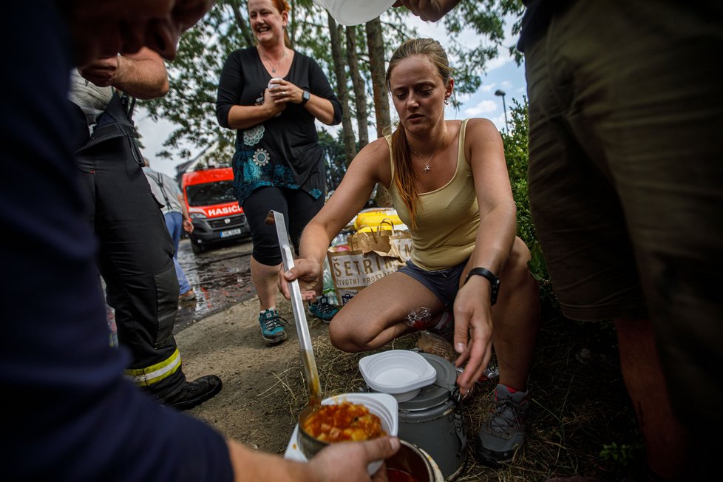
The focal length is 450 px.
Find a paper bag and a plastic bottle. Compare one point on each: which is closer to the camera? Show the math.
Paper bag: pixel (367, 260), depth ≈ 183.2 cm
Plastic bottle: pixel (329, 284), depth ≈ 215.6 cm
Comparison: 183.2 < 215.6
Answer: paper bag
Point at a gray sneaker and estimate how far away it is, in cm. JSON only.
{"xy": [503, 426], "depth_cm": 108.4}
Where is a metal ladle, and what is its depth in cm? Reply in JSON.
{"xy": [297, 310], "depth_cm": 88.1}
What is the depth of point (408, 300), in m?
1.37
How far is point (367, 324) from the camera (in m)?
1.31
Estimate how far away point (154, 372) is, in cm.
136.7
